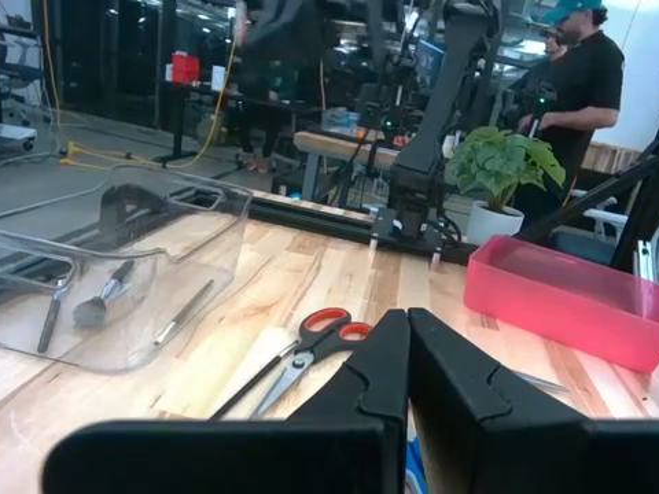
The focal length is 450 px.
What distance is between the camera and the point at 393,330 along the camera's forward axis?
0.09 m

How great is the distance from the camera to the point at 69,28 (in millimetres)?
4392

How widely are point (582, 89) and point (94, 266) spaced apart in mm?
2078

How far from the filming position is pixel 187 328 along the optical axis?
45.3 centimetres

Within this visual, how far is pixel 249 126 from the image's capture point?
13.557 ft

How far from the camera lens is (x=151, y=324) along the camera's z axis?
0.38 m

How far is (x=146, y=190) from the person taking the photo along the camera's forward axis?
68.0cm

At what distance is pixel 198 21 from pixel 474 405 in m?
4.75

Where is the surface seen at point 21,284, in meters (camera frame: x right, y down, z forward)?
(-0.233, 0.029, 0.358)

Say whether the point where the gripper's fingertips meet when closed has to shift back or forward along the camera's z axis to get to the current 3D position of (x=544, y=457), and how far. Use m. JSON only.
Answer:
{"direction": "back", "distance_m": 0.068}

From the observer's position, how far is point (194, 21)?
4.17 meters

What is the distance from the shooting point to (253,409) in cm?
36.0

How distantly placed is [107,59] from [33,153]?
1.24 metres

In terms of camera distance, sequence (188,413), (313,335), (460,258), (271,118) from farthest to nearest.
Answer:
(271,118)
(460,258)
(313,335)
(188,413)

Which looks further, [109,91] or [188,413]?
[109,91]

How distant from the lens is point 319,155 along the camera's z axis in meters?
2.03

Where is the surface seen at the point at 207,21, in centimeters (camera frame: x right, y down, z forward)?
(-108.4, -203.7, 413.1)

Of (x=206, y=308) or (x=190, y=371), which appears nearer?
(x=190, y=371)

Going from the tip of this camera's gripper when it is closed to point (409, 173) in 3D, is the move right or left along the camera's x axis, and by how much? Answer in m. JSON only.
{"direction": "right", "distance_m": 0.110}

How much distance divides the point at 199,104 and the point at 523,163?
13.182ft

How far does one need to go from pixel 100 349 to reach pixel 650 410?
1.748 feet

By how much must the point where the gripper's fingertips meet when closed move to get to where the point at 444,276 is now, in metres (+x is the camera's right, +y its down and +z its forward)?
(0.165, 0.027, 0.596)

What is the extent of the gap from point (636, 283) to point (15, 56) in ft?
15.75

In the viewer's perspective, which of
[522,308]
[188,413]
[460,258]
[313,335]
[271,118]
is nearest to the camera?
[188,413]

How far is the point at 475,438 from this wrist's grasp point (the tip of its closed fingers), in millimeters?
51

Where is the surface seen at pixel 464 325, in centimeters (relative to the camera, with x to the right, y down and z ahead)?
(17.4, 10.1, 55.6)

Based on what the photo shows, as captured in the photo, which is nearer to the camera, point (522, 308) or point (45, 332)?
point (45, 332)
